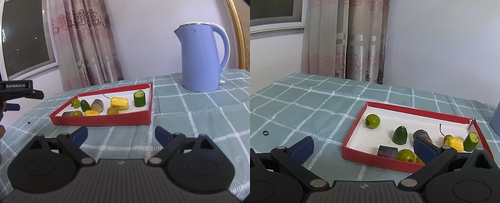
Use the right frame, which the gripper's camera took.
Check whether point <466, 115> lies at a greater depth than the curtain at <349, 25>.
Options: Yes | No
No
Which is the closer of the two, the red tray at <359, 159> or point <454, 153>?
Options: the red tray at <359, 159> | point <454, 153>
point <454, 153>
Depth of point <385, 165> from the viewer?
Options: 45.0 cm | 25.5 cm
25.5 cm
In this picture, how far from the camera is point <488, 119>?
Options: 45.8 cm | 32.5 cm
45.8 cm
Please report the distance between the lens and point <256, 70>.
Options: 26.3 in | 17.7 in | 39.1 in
26.3 in
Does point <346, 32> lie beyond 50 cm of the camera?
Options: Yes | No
Yes
